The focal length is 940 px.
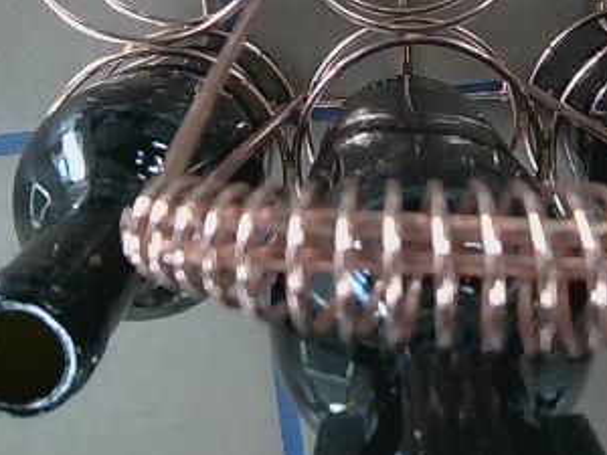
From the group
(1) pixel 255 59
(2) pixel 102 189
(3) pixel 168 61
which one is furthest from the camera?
(1) pixel 255 59

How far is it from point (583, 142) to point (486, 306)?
17.7cm

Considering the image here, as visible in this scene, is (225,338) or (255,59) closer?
(255,59)

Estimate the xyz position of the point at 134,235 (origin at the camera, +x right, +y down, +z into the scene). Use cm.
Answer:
(-2.6, 0.1, 15.1)

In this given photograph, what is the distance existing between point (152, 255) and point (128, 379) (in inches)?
13.46

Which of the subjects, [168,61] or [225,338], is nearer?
[168,61]

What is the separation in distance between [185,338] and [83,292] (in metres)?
0.285

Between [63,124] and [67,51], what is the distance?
0.587ft

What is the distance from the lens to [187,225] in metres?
0.147

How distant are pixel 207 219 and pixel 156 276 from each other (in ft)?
0.042

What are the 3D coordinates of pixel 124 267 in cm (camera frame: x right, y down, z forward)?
(-3.8, 0.8, 20.6)

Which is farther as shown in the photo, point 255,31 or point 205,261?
point 255,31

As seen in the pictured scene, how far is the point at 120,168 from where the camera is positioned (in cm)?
24.3

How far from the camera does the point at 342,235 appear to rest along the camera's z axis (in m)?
0.141

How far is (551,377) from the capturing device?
0.176 metres

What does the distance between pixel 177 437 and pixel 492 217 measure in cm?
37.0

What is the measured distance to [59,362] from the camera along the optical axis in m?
0.185

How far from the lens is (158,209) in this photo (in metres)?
0.150

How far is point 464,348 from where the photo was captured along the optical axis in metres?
0.147

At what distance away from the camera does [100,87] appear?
272 mm

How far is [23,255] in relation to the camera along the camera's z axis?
0.630ft

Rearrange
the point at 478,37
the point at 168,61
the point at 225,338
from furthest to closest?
the point at 225,338 → the point at 478,37 → the point at 168,61

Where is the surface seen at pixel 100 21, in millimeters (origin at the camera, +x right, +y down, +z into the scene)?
(-91, -93, 424)
